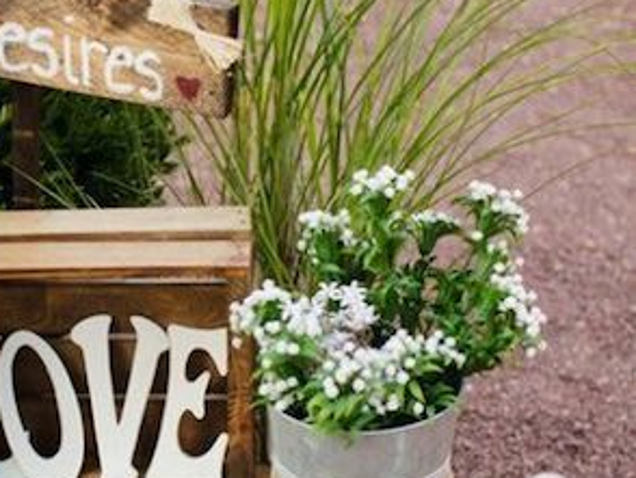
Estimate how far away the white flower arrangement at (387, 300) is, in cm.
234.8
